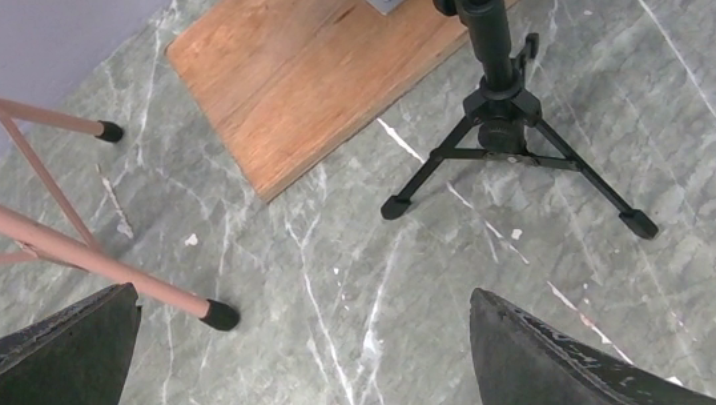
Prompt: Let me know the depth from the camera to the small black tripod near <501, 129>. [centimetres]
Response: The distance between the lens and the small black tripod near <501, 129> is 33.3 cm.

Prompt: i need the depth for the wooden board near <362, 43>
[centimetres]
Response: The range from the camera to the wooden board near <362, 43> is 48.1 cm.

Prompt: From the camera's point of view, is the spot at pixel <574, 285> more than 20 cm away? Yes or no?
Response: Yes

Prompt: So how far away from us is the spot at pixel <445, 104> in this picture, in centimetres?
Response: Measured from the camera, the spot at pixel <445, 104> is 44.5 cm away.

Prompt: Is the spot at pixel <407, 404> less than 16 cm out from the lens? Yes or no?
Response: No

